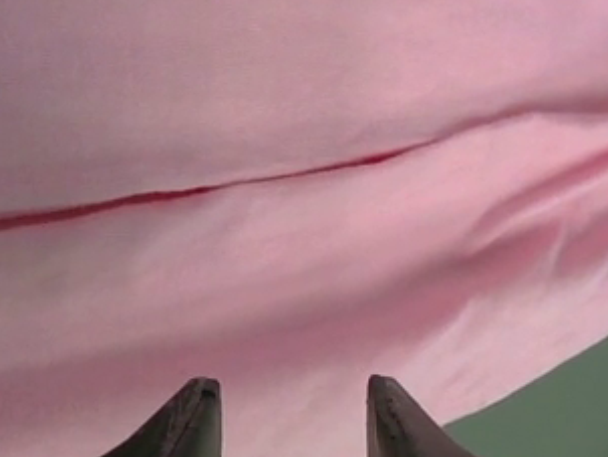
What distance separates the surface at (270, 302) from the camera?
200 millimetres
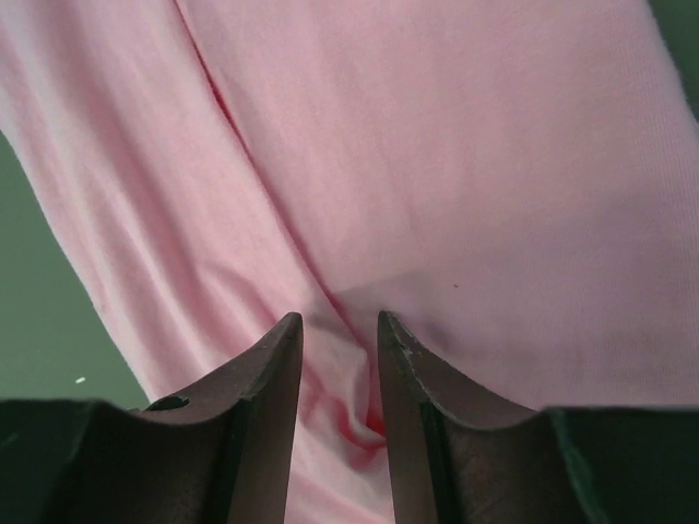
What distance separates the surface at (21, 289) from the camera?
211 millimetres
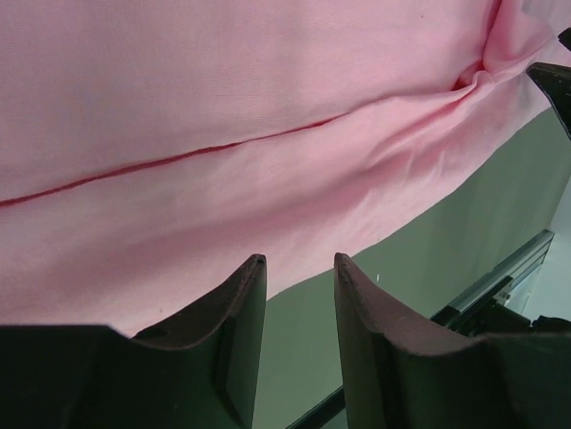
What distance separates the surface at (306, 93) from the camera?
183 millimetres
